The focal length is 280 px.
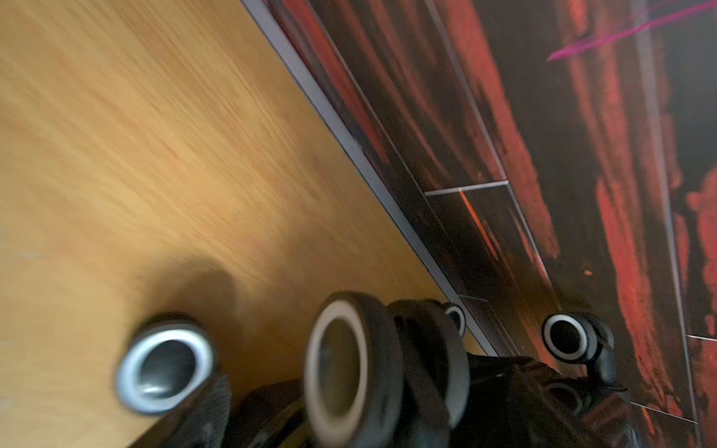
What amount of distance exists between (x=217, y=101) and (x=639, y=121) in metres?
0.34

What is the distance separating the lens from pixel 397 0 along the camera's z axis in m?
0.23

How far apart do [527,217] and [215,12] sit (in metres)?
0.37

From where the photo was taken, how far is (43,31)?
18.8 centimetres

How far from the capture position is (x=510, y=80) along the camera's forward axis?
233mm

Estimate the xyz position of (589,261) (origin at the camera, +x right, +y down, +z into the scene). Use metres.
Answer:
(0.252, 0.038, 0.314)

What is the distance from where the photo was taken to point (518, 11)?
0.20 metres

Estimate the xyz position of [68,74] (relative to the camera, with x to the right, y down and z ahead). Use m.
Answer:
(-0.203, -0.098, 0.195)

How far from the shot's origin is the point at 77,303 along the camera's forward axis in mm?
193

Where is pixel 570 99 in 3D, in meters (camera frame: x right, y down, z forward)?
(0.164, -0.090, 0.220)

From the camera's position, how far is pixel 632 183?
0.24m

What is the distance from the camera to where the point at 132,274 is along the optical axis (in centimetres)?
21.4

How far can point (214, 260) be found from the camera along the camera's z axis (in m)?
0.25

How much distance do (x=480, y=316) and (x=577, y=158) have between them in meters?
0.35

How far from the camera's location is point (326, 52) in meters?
0.31

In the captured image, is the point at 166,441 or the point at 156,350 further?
the point at 156,350

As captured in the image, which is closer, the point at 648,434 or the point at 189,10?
the point at 189,10

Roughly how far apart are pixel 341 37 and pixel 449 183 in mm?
192

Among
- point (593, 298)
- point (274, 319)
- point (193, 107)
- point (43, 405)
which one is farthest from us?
point (593, 298)

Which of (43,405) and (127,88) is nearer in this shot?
(43,405)

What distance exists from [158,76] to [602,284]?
48.7 cm

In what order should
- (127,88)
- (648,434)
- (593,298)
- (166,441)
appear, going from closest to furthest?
(166,441) < (127,88) < (593,298) < (648,434)

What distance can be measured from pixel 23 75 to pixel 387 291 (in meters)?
0.39
